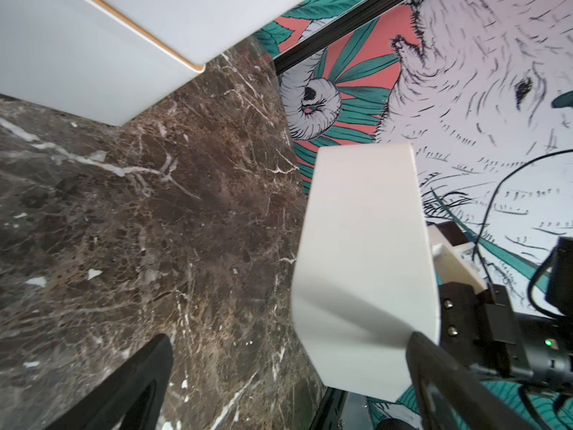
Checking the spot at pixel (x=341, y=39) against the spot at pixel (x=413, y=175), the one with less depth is the spot at pixel (x=413, y=175).
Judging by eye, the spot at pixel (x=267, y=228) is 15 in from the camera.
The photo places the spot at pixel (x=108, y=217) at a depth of 7 in.
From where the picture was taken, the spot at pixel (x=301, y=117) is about 27 in away.
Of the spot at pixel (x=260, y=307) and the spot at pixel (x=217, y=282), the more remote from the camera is the spot at pixel (x=260, y=307).
